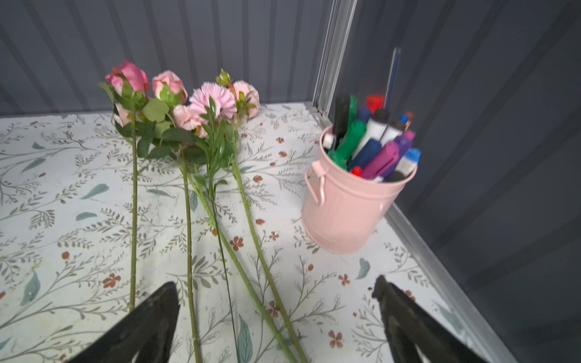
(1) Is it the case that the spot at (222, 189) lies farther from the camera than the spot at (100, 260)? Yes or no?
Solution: Yes
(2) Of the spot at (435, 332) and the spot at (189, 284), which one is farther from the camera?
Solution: The spot at (189, 284)
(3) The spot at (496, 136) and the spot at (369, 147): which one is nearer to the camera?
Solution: The spot at (369, 147)
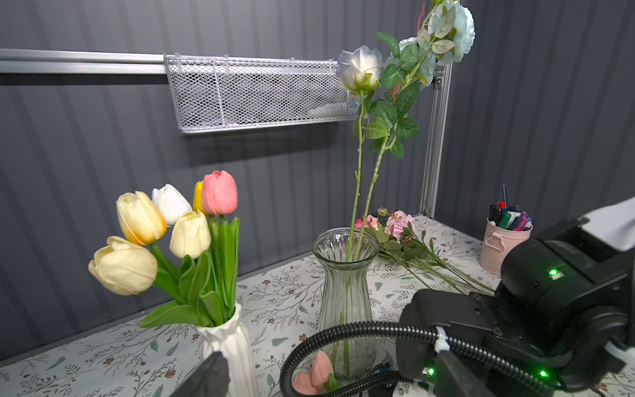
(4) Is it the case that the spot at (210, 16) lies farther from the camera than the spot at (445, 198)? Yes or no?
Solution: No
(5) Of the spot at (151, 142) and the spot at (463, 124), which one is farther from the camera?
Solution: The spot at (463, 124)
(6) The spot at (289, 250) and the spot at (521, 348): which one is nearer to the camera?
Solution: The spot at (521, 348)
